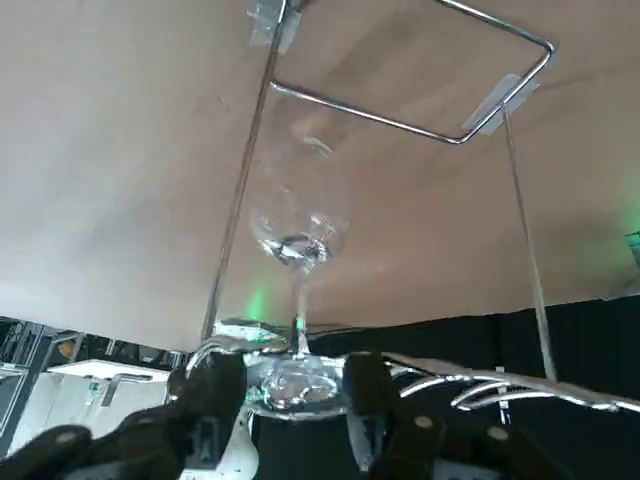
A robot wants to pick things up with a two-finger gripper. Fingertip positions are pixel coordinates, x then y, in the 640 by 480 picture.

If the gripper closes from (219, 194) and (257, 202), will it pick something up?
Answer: Yes

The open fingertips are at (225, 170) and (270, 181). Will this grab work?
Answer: No

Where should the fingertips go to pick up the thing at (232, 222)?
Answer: [[225, 201], [249, 206]]

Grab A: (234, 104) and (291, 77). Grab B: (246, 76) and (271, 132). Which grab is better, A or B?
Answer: A

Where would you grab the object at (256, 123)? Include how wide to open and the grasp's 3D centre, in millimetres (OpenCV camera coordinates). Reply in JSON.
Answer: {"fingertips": [[242, 109], [273, 106]], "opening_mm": 30, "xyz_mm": [-59, -125, 354]}

